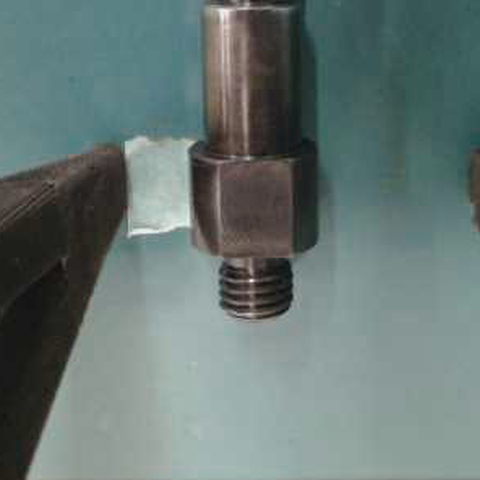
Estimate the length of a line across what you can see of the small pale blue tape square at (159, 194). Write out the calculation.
True span ~ 1.6 cm
Endpoints: (159, 138), (159, 232)
Span in pixels = 232 - 138 = 94 px
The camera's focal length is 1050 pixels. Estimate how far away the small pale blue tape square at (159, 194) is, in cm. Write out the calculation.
Depth = focal length * true span / span in pixels = 1050 * 1.6 / 94 = 17.9 cm
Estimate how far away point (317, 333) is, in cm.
18.1
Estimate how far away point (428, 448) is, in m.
0.189
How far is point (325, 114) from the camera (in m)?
0.170
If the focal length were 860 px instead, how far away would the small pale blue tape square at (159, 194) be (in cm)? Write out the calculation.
Depth = focal length * true span / span in pixels = 860 * 1.6 / 94 = 14.6 cm
